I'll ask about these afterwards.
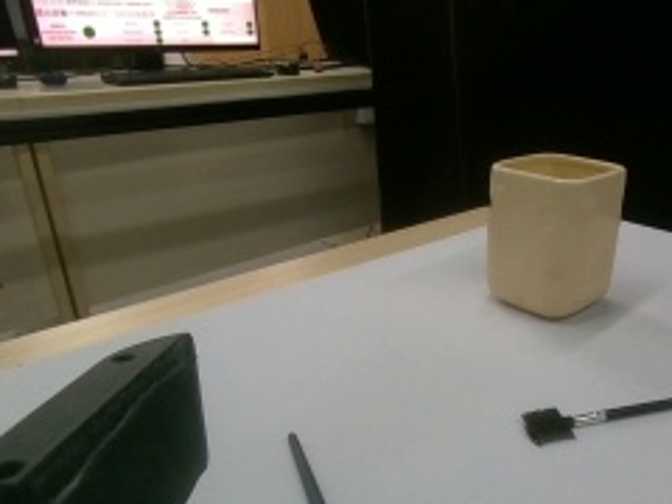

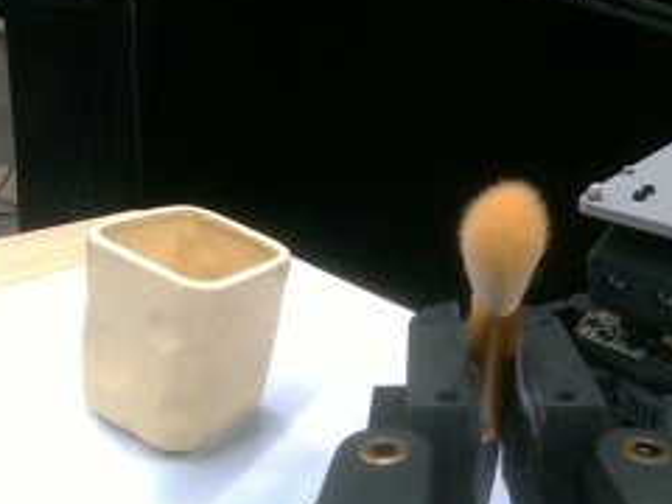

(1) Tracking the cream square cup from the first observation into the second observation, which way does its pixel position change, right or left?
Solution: Left
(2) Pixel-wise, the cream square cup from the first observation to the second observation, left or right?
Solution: Left
